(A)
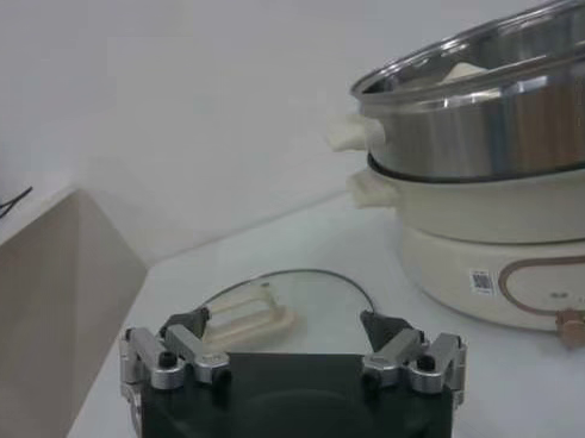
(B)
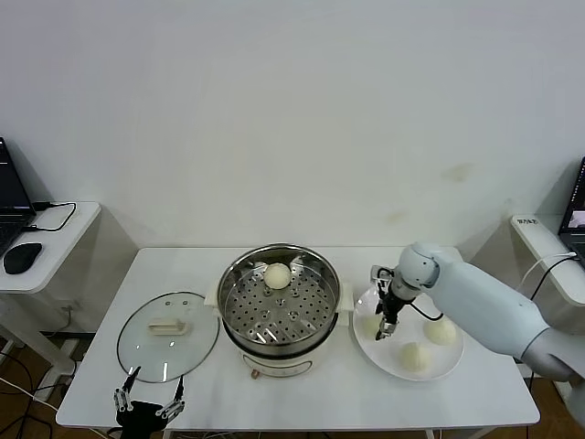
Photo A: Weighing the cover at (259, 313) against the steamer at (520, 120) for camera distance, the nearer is the steamer.
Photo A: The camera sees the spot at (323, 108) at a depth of 26.3 inches.
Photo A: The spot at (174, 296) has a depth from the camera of 23.9 inches.
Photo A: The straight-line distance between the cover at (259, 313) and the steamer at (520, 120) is 11.7 inches.
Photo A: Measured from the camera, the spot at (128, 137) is 26.5 inches away.
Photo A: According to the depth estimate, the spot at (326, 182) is 28.3 inches from the camera.
